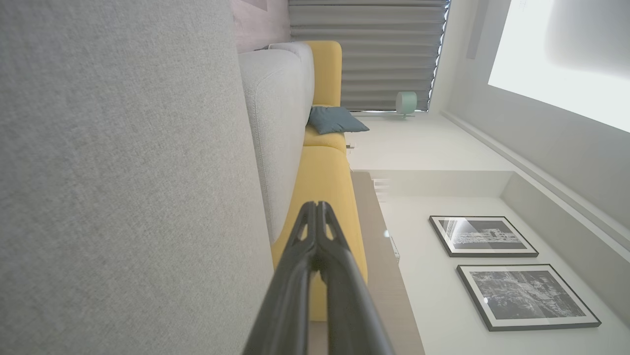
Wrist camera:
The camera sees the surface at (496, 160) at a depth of 224 centimetres.
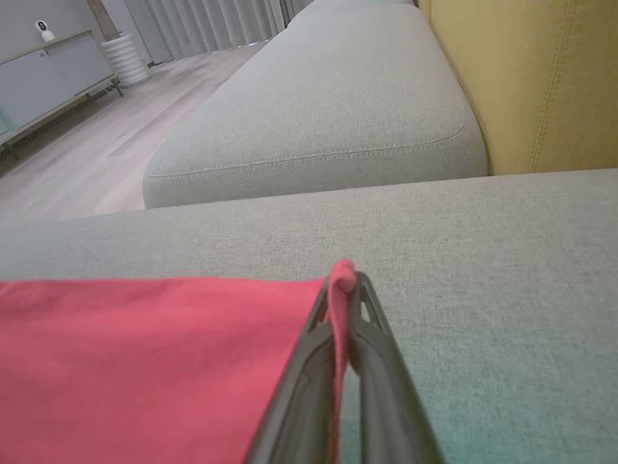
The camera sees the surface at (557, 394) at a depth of 12 centimetres.
